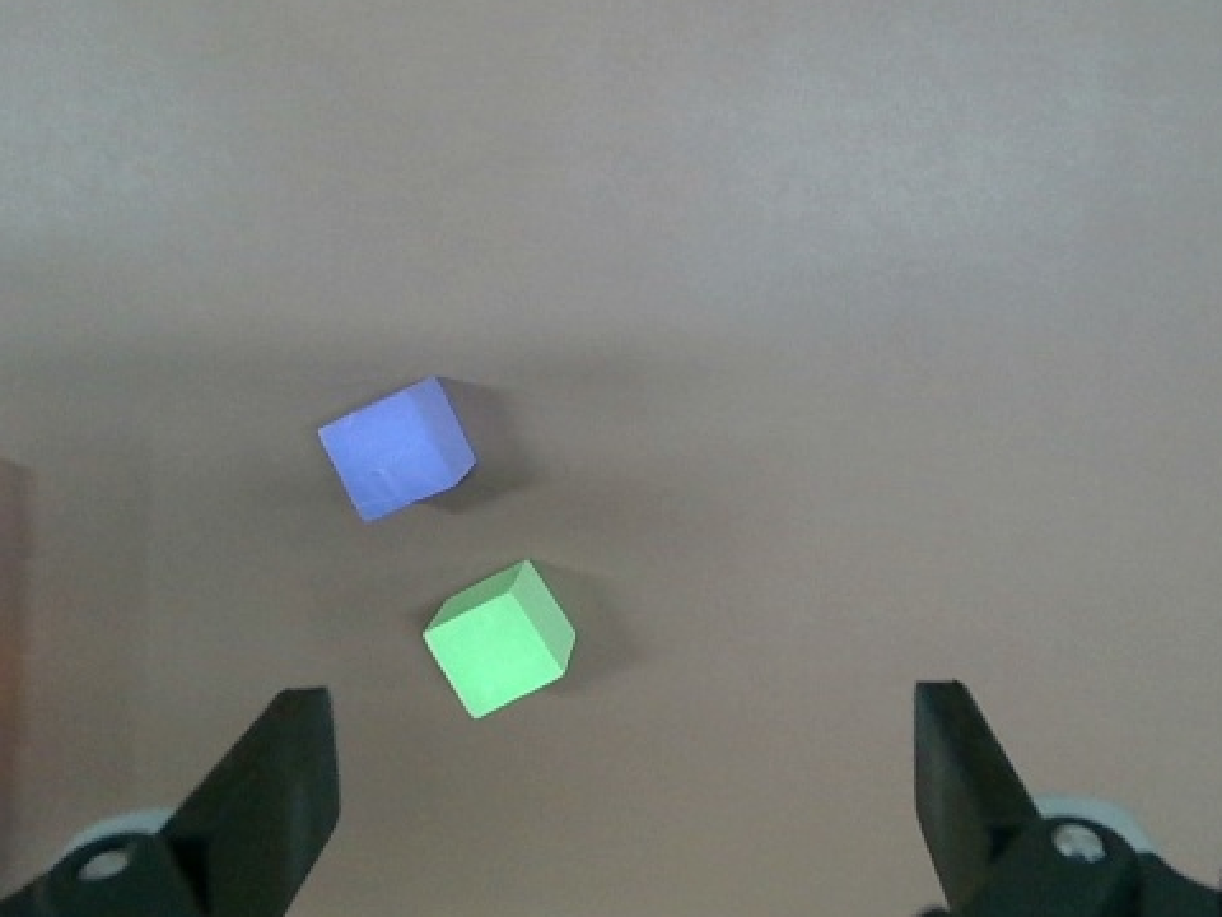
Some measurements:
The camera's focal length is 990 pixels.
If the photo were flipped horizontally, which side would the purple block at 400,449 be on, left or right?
right
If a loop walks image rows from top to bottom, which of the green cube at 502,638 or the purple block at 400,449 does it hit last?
the green cube
